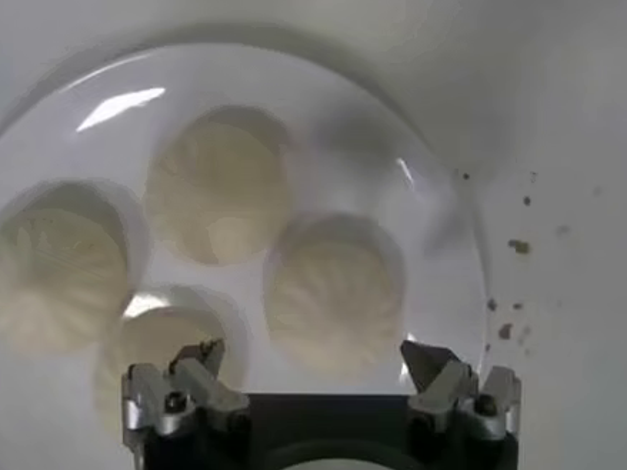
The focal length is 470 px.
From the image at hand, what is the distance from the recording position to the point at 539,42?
0.302 m

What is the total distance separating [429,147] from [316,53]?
0.299 feet

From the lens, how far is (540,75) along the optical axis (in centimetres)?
30.4

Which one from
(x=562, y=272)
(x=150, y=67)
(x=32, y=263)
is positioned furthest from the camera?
(x=562, y=272)

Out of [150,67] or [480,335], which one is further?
[480,335]

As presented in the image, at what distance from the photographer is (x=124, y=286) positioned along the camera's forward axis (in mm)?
263

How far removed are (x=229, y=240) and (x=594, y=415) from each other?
272mm

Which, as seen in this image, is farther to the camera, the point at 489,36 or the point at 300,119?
the point at 489,36

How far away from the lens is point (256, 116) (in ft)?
0.886

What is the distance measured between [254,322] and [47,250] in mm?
123

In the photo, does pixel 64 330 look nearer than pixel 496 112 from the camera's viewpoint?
Yes

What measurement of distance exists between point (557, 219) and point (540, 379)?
10.7 cm

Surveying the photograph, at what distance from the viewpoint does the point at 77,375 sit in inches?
10.58

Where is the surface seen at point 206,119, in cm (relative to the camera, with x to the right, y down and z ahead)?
(-6.2, -6.6, 26.7)

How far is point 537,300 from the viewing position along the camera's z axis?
1.026 feet

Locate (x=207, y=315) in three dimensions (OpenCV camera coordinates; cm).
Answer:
(-6.5, 4.9, 28.2)

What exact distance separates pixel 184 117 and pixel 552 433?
31.3 cm

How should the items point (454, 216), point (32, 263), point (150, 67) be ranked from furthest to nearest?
point (454, 216) → point (150, 67) → point (32, 263)

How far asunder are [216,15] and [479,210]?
203 mm

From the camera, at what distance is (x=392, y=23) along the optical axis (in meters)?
0.291

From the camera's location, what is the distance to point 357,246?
0.289m

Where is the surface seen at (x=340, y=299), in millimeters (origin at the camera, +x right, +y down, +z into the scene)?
(16, 40, 292)

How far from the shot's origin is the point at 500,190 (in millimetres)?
305
